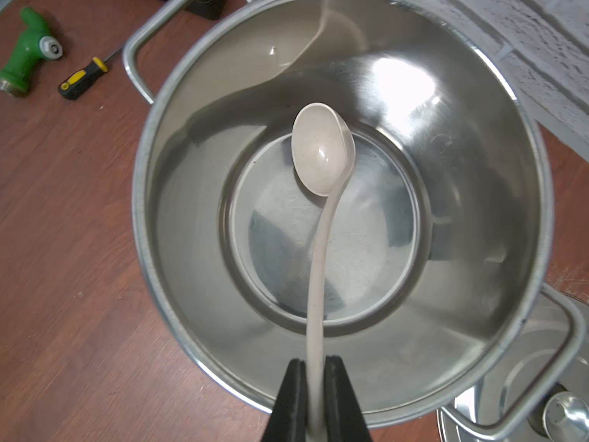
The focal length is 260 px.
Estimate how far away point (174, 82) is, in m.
0.163
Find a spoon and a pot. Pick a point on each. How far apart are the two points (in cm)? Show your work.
Spoon: at (322, 143), depth ≈ 25.9 cm
Pot: at (440, 158), depth ≈ 25.8 cm
Offset across the image ≈ 11.9 cm
Depth offset = 25.9 - 25.8 = 0.1 cm
Distance = sqrt(offset across the image^2 + depth offset^2) = sqrt(11.9^2 + 0.1^2) = 11.9 cm
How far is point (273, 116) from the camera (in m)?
0.296
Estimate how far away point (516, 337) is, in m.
0.156
